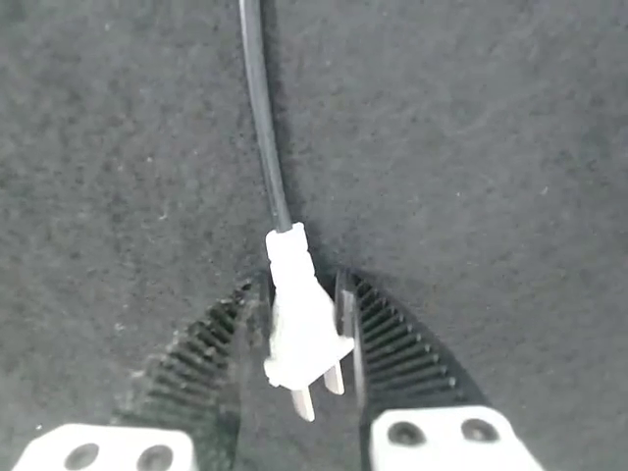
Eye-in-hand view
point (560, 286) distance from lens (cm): 11
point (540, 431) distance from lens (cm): 14
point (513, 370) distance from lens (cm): 13
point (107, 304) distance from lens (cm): 12
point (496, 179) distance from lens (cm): 10
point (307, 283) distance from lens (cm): 11
